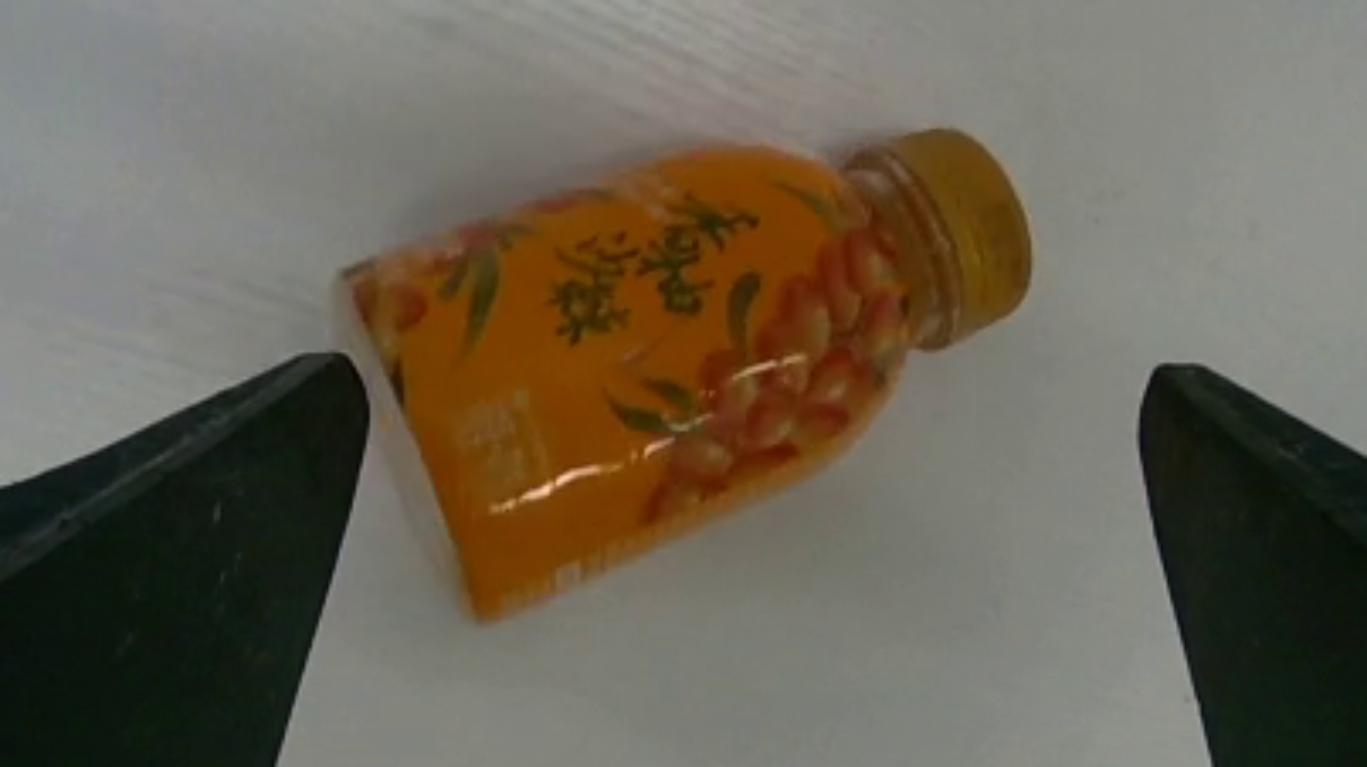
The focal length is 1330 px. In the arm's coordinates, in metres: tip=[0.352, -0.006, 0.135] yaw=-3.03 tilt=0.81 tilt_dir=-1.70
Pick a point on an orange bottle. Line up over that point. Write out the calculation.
Orange bottle: at (673, 368)
Spot straight below the gripper: (678, 313)
Error right in the image ≈ -0.001 m
Error up in the image ≈ -0.009 m
Image right, in the arm's axes = (cos(yaw), sin(yaw)) = (cos(-3.03), sin(-3.03)) = (-0.994, -0.111)
Image up, in the arm's axes = (-sin(yaw), cos(yaw)) = (0.111, -0.994)
Move = error right × image right + error up × image up = -0.001 × (-0.994, -0.111) + (-0.009) × (0.111, -0.994) = (0.000, 0.009) m
New position = tip + move = (0.352, -0.006) + (0.000, 0.009) = (0.352, 0.003) m
Length of the move = √(0.000² + 0.009²) = 0.009 m
Lined up before the move (within 0.02 m)? 0.009 < 0.02, so yes
